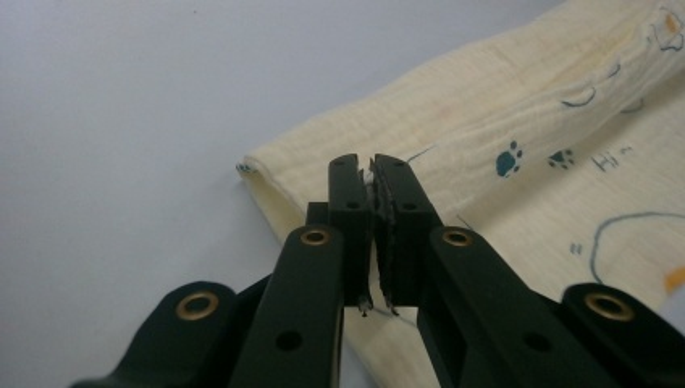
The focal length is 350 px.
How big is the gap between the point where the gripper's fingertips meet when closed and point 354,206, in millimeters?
21

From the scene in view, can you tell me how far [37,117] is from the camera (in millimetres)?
194

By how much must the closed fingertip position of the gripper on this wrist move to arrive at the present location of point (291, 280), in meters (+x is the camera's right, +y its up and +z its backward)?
(-0.014, -0.020, 0.043)

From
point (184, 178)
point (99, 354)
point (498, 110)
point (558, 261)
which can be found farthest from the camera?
point (498, 110)

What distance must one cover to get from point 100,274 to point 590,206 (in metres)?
0.224

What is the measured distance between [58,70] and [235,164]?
0.141 meters

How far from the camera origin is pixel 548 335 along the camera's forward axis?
51 millimetres

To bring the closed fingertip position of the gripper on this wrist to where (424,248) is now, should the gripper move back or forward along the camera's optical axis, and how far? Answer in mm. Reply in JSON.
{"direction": "back", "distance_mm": 26}

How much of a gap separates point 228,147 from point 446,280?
14.9 centimetres

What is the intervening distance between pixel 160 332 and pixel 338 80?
0.189 m

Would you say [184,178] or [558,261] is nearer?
[558,261]

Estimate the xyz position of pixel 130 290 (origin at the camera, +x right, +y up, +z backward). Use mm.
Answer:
(-87, -39, -142)

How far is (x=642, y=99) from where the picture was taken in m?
0.207

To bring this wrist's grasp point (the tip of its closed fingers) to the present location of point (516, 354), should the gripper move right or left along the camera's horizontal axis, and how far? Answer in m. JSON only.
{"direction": "right", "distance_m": 0.019}

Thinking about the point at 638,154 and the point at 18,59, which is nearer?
the point at 638,154

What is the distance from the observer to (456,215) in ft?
0.529

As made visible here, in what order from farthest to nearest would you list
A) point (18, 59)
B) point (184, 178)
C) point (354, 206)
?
1. point (18, 59)
2. point (184, 178)
3. point (354, 206)

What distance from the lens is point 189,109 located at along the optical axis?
0.200 meters

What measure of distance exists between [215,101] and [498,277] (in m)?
0.188

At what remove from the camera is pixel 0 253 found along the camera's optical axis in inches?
5.86

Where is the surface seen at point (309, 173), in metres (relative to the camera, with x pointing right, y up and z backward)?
(-0.015, 0.009, -0.162)

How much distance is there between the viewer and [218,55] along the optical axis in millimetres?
228

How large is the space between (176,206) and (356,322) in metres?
0.100

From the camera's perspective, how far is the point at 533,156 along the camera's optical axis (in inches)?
6.62

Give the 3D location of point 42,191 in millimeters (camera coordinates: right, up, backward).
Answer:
(-144, 1, -167)

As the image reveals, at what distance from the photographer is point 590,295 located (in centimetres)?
6.1

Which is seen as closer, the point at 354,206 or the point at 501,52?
the point at 354,206
